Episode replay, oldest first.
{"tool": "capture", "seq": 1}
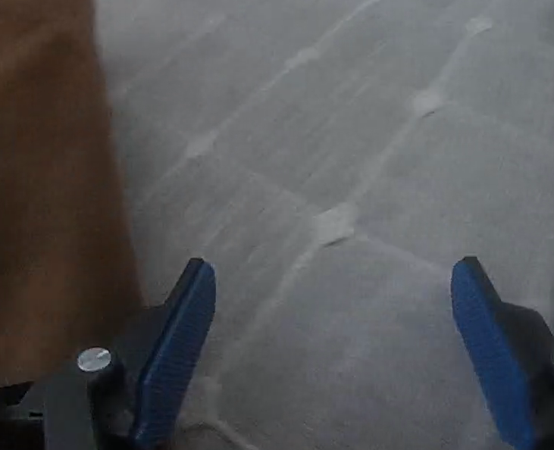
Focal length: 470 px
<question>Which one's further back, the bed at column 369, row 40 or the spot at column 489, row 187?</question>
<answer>The bed at column 369, row 40, I'd say.</answer>
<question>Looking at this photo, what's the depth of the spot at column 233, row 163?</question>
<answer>Roughly 21.9 centimetres from the viewpoint.</answer>
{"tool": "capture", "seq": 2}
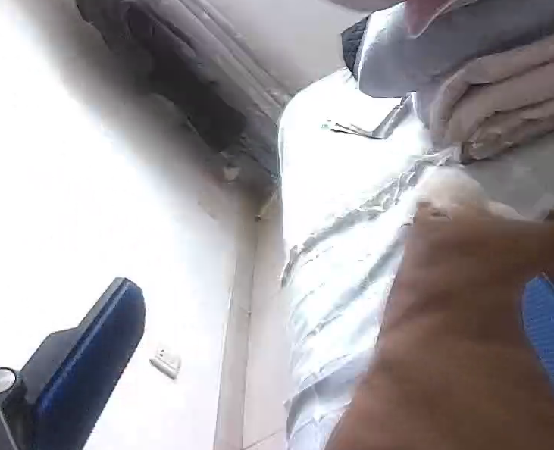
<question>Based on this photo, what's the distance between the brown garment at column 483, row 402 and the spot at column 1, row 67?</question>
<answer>173.2 centimetres or so.</answer>
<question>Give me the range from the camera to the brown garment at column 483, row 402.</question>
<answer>I'd say 19.5 centimetres.</answer>
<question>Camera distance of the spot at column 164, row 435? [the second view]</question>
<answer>The spot at column 164, row 435 sits about 105.4 centimetres away.</answer>
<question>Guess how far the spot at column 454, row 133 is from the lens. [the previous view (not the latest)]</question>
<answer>Looks like 21.6 centimetres.</answer>
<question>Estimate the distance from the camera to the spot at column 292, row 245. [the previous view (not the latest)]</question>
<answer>Roughly 19.0 centimetres from the viewpoint.</answer>
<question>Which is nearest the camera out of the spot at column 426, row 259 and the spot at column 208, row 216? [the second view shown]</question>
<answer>The spot at column 426, row 259, I think.</answer>
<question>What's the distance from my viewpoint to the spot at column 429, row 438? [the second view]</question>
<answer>I'd estimate 20.7 centimetres.</answer>
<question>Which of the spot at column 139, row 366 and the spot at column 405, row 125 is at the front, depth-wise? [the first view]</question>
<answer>the spot at column 139, row 366</answer>
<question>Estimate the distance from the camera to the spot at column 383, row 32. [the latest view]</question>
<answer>52.1 centimetres, roughly.</answer>
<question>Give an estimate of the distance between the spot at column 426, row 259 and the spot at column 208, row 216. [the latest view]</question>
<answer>About 161.1 centimetres, straight-line.</answer>
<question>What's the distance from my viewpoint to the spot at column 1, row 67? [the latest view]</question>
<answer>Depth: 139.9 centimetres.</answer>
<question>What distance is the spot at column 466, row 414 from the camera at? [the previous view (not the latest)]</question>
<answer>The camera is 14.3 centimetres from the spot at column 466, row 414.</answer>
